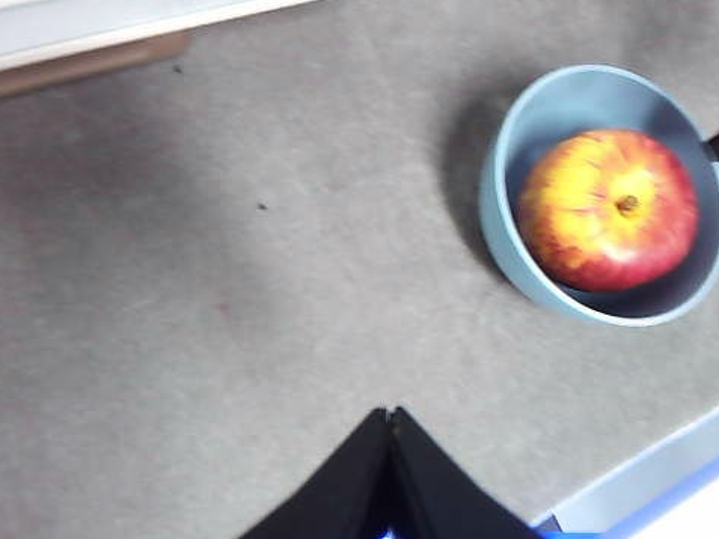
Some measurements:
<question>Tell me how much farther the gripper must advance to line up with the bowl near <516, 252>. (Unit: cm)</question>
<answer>16.4 centimeters</answer>
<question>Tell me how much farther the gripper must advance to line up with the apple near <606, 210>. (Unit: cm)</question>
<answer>17.9 centimeters</answer>
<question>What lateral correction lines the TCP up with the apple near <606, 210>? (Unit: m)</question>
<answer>0.092 meters right</answer>
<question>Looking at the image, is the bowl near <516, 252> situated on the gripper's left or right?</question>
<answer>Right</answer>
